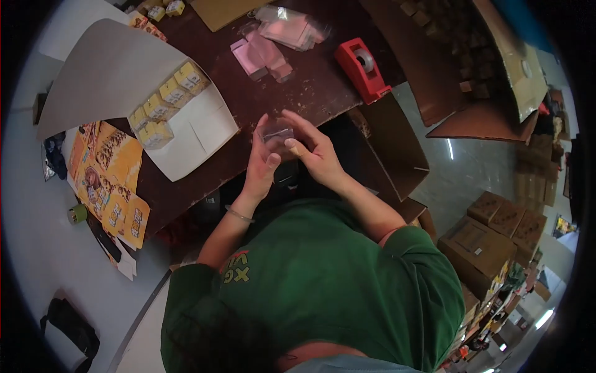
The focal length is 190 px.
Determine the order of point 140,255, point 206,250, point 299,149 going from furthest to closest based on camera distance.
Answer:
1. point 140,255
2. point 206,250
3. point 299,149

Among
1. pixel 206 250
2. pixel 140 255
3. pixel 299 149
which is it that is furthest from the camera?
pixel 140 255

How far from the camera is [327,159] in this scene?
0.998ft

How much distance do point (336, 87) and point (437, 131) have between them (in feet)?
1.072

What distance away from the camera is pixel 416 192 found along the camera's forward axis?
121.3 centimetres

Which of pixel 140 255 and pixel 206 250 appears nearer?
pixel 206 250

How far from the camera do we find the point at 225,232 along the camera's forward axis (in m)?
0.347

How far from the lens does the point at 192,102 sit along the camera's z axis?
15.15 inches

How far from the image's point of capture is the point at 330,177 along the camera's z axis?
313 mm

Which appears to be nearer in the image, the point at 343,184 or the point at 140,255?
the point at 343,184

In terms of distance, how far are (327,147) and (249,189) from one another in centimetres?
15.1

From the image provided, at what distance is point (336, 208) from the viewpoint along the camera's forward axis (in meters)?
0.437

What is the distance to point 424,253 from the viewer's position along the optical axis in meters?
0.222

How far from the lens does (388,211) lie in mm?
366

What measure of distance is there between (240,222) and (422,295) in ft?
1.070

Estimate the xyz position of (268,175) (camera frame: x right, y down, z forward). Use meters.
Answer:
(-0.042, -0.011, 0.319)

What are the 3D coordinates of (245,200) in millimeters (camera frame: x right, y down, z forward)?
(-87, 34, 335)

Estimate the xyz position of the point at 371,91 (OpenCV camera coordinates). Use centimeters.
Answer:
(16.9, -19.7, 35.4)

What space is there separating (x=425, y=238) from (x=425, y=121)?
0.322m

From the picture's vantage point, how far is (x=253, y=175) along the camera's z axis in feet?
1.074

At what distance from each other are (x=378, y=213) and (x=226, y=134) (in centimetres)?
36.9

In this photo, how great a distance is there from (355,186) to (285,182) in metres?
0.146

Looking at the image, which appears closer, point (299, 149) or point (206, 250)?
point (299, 149)
